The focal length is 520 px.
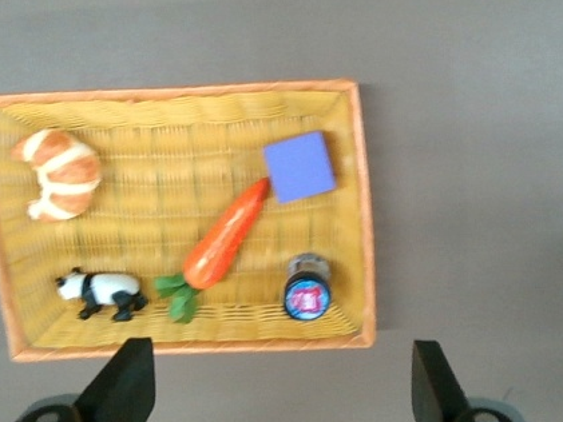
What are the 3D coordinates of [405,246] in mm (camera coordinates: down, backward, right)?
(41, -602, 146)

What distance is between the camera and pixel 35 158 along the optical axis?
554 mm

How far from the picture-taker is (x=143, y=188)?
1.975 ft

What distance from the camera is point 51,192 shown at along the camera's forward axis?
56.3 cm

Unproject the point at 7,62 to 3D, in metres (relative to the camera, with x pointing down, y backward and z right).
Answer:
(-0.167, -0.588, -0.306)

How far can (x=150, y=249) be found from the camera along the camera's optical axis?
2.016ft

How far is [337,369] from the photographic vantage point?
635 millimetres

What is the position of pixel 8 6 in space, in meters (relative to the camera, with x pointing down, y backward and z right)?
(-0.227, -0.576, -0.301)

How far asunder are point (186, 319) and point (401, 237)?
263 millimetres

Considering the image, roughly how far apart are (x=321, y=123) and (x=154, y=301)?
0.936ft

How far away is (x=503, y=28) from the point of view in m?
0.549

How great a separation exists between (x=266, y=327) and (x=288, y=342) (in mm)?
34

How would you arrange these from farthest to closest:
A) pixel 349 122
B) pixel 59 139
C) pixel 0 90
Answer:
pixel 0 90
pixel 59 139
pixel 349 122

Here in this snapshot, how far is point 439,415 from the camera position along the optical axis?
12.0 centimetres

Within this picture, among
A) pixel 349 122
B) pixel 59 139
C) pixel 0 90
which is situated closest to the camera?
pixel 349 122

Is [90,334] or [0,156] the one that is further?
[90,334]

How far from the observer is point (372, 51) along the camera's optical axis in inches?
22.14

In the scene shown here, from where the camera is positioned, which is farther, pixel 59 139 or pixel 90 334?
pixel 90 334

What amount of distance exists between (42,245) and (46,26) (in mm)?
246

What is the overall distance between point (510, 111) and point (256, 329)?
37.7cm

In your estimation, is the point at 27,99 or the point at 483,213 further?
the point at 483,213

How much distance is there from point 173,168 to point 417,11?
0.326 meters

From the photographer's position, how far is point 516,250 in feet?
1.954
